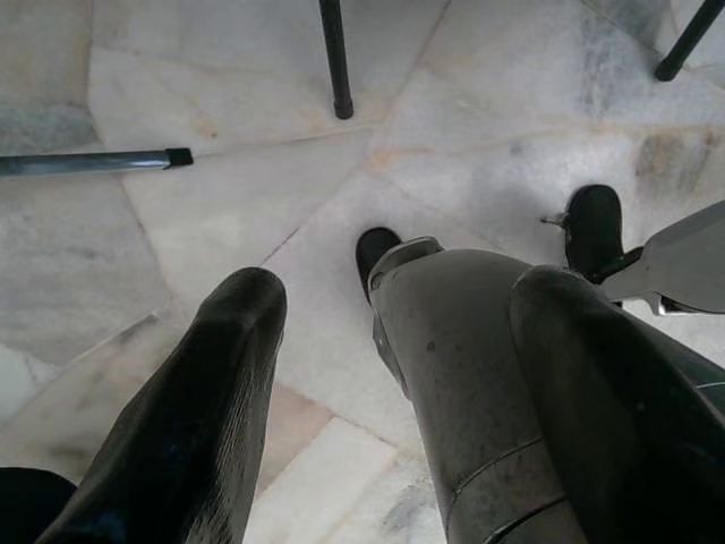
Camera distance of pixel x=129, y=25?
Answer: Approx. 54.4 cm
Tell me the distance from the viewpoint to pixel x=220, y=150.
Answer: Approx. 57.4 cm
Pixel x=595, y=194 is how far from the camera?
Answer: Approx. 57.5 cm
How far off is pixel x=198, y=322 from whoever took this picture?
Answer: Approx. 7.2 cm
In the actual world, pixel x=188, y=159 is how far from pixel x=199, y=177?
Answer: Approx. 2.6 cm
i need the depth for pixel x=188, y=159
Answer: Approx. 57.2 cm
